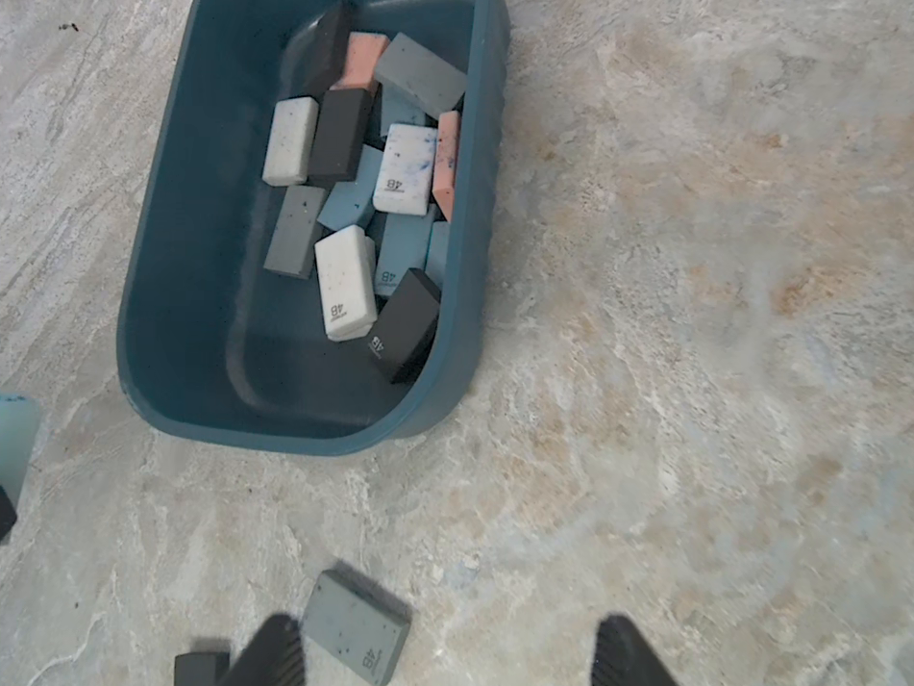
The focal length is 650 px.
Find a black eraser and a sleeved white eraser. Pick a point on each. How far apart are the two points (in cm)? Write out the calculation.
Black eraser: at (400, 337), depth ~ 28.8 cm
Sleeved white eraser: at (407, 168), depth ~ 30.6 cm
Gap in the image plane ~ 7.2 cm
Depth gap = 30.6 - 28.8 = 1.8 cm
Total distance = sqrt(gap in the image plane**2 + depth gap**2) = sqrt(7.2**2 + 1.8**2) = 7.4 cm
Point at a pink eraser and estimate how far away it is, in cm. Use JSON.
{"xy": [368, 44], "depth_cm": 34.7}
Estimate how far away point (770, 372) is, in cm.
24.4
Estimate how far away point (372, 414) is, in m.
0.298
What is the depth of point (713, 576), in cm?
23.4
